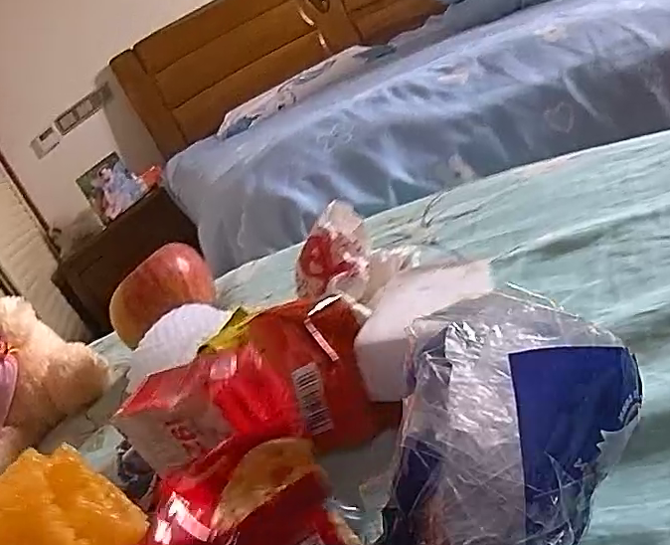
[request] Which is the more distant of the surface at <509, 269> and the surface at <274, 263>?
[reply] surface at <274, 263>
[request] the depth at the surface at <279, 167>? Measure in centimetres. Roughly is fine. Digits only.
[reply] 67
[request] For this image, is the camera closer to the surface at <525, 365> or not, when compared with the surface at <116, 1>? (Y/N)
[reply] Y
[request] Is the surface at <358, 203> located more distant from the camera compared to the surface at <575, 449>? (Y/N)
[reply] Y
